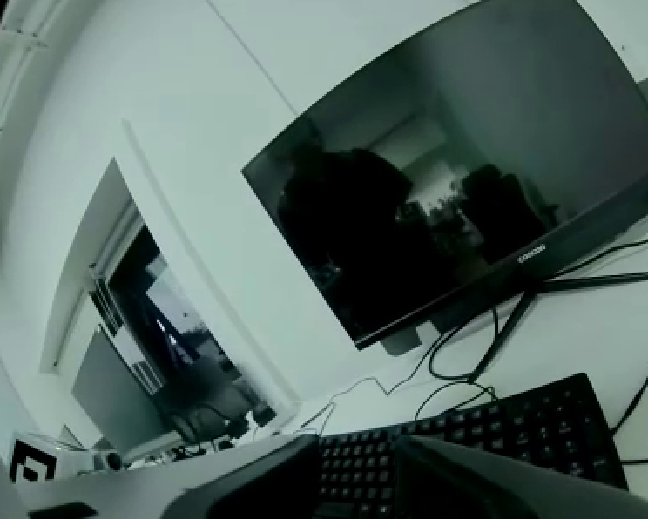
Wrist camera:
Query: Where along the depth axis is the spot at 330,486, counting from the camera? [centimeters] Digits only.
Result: 24.5
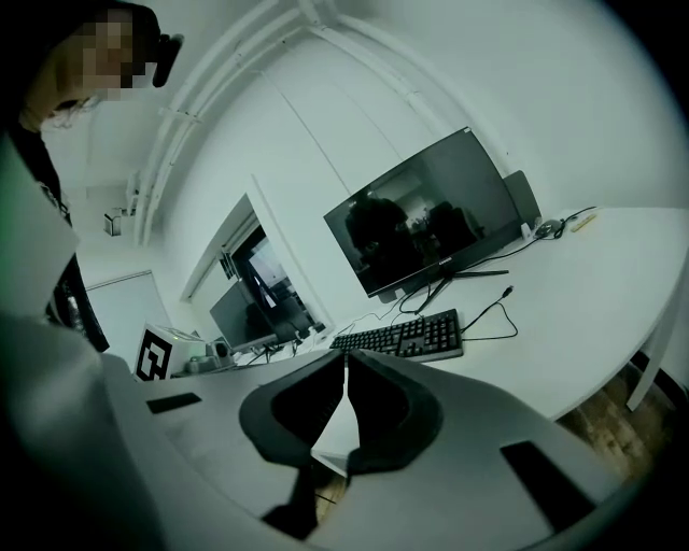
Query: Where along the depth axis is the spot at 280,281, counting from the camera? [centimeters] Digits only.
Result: 141.1
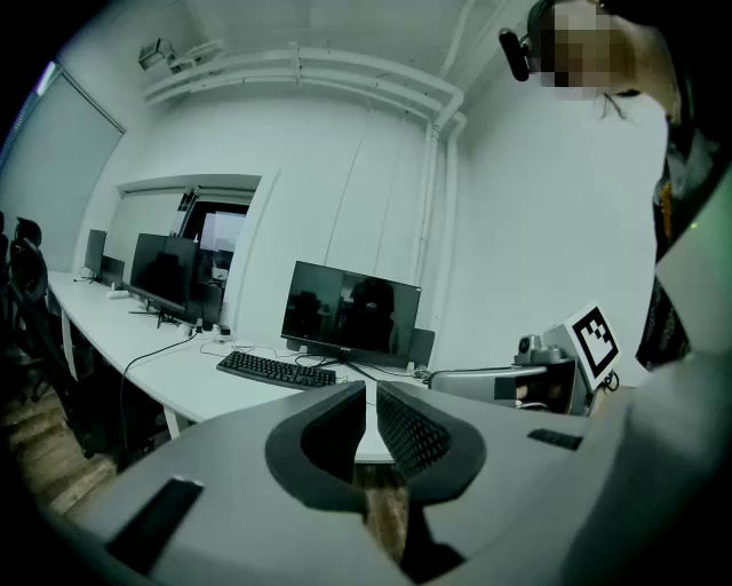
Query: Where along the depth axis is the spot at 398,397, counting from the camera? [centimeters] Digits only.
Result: 8.3
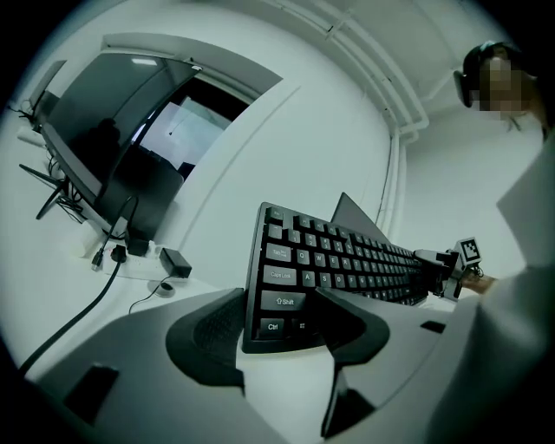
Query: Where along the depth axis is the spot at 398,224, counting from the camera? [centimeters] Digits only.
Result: 87.1
